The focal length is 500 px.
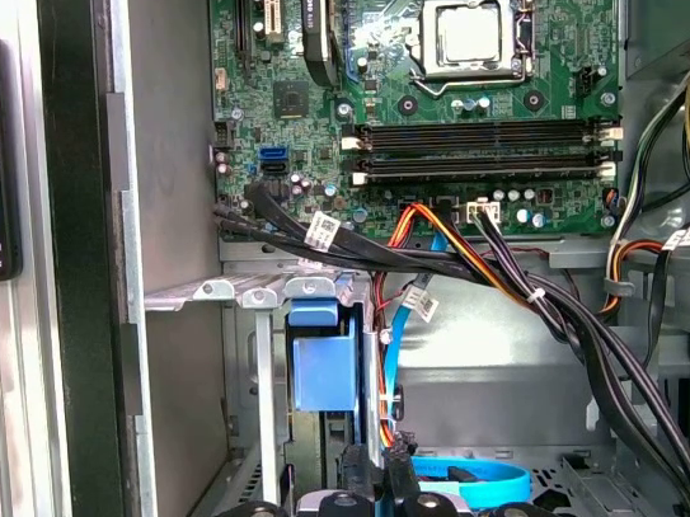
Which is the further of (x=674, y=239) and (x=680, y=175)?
(x=680, y=175)

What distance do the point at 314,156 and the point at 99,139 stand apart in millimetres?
164

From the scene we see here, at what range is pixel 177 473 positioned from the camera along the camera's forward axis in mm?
240

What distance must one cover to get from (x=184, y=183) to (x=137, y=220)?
0.347 ft

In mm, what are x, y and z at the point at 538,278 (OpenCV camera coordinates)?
(100, 11, 259)

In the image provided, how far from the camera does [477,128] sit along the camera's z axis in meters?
0.30

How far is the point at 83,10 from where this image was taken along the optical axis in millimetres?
158

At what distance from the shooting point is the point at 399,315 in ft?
0.90

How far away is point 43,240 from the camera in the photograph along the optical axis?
34.6cm

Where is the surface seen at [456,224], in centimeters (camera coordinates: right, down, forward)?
(6.7, -2.0, 30.0)

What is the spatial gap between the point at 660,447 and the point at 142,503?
0.20 meters

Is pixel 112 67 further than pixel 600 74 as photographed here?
No

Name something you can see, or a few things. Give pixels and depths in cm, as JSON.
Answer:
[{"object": "green motherboard", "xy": [449, 98], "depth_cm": 30.4}]

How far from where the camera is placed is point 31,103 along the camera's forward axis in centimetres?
33.9

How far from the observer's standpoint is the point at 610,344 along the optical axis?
0.777 ft

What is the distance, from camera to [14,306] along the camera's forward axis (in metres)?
0.35

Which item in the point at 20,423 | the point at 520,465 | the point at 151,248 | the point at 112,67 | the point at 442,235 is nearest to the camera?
the point at 112,67

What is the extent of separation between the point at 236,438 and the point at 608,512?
0.737ft
